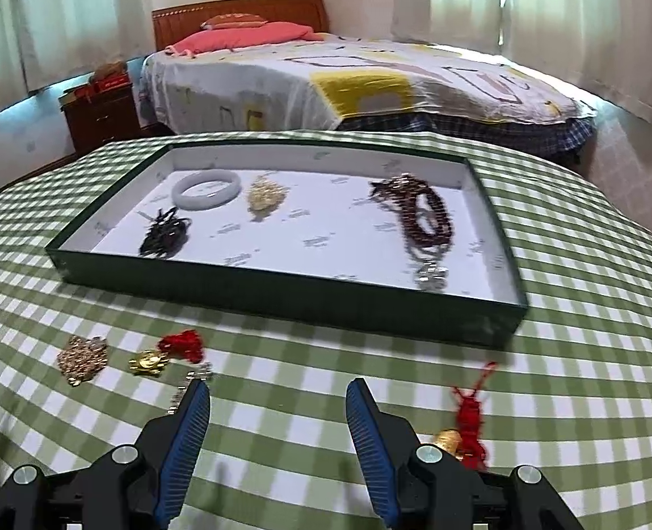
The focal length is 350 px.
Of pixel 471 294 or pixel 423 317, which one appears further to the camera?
pixel 471 294

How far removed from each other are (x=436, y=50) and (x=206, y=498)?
1976 millimetres

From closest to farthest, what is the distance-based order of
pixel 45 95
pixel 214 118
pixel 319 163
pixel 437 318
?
pixel 437 318
pixel 319 163
pixel 214 118
pixel 45 95

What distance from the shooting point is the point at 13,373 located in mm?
155

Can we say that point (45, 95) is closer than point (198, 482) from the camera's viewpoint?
No

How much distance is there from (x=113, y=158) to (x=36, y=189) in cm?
14.2

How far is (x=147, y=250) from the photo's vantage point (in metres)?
0.250

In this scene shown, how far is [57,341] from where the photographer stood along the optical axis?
0.180 meters

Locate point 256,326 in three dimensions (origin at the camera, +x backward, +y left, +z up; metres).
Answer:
(-0.199, 0.040, -0.036)

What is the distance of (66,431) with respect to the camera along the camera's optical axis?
13.3 cm

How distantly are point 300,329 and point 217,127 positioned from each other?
0.938 m

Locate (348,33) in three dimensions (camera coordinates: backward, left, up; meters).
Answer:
(-2.302, -0.240, 1.815)

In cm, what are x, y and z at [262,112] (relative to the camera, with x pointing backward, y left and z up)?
(-69.6, 12.7, 33.1)

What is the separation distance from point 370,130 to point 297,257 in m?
0.474

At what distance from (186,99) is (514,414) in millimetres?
1370

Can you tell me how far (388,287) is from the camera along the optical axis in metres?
0.173

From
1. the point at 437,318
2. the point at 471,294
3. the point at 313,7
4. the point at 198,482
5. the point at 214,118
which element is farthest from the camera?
the point at 313,7

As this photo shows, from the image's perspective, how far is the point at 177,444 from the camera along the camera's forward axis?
0.072 metres

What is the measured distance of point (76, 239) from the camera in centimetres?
23.9

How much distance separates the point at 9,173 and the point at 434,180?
2.733 meters

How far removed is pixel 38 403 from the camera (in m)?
0.142

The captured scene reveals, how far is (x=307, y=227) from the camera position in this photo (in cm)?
27.9

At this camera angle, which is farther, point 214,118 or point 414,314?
point 214,118
